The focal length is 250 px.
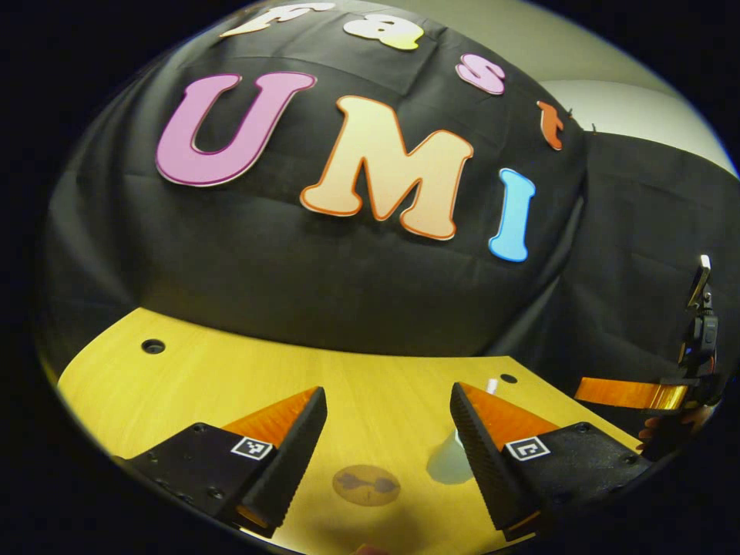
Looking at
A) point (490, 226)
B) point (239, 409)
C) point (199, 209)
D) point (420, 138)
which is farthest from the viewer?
point (490, 226)

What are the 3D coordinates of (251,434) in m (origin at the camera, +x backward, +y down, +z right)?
(-0.078, 0.077, -0.055)

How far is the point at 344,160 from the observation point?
0.423m

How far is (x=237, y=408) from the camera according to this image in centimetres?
27.3

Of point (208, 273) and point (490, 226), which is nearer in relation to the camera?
point (208, 273)

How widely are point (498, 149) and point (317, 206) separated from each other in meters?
0.498

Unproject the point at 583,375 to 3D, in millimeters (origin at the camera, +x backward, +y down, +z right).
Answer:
(-550, 389, 736)

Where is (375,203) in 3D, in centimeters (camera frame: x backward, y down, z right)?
(-46.6, -16.7, 0.9)

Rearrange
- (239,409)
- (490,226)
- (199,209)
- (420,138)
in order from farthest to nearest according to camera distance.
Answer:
(490,226) → (420,138) → (199,209) → (239,409)

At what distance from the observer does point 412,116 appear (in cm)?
43.0

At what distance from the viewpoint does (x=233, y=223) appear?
403 mm

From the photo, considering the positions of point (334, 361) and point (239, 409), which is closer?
point (239, 409)

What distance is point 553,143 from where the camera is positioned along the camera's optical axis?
55.2cm

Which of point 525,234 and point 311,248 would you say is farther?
point 525,234

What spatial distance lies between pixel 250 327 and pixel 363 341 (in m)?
0.261

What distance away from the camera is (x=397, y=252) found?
51.0 centimetres

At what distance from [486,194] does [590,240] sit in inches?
21.30

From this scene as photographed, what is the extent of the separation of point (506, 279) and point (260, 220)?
0.635 metres

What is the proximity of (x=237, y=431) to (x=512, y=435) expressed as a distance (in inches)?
4.79

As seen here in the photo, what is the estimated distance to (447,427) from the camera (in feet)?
1.085

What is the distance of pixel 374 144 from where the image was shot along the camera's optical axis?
1.404ft

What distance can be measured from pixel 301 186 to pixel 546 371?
104.5 centimetres

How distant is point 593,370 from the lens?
52.1cm
